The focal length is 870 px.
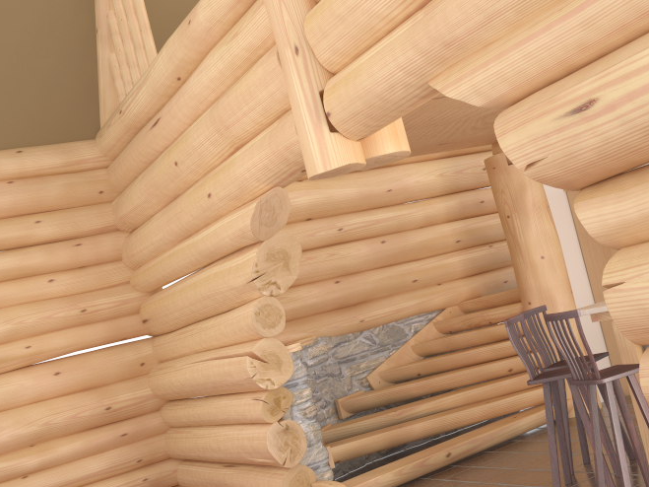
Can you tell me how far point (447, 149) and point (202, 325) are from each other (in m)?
3.09

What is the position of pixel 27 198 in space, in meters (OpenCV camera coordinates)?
(-3.32, -0.49, 10.06)

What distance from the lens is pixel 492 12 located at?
424cm

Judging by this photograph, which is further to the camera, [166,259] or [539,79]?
[166,259]

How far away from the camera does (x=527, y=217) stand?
9199mm

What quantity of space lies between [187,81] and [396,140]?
265 centimetres

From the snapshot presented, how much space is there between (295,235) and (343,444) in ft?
7.96

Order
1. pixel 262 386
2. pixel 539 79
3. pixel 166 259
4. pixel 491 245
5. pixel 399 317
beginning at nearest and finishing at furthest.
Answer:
1. pixel 539 79
2. pixel 262 386
3. pixel 166 259
4. pixel 399 317
5. pixel 491 245

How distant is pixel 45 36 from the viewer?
9.79 m

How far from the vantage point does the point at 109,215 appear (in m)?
10.4

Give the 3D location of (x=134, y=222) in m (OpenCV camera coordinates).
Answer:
(-2.14, -0.23, 10.07)

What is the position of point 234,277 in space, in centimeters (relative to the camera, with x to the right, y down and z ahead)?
(-79, 30, 779)

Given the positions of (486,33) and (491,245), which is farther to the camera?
(491,245)

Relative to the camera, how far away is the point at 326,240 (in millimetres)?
9633

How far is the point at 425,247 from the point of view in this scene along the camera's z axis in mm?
10197

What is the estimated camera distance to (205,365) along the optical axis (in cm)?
850

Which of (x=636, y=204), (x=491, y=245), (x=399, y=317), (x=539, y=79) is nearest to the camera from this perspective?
(x=636, y=204)

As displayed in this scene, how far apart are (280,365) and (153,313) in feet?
8.92

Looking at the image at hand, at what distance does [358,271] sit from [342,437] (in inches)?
77.3

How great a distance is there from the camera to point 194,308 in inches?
348

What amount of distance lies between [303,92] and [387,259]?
14.2ft

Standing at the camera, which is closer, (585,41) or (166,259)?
(585,41)

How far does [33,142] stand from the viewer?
10.3 metres
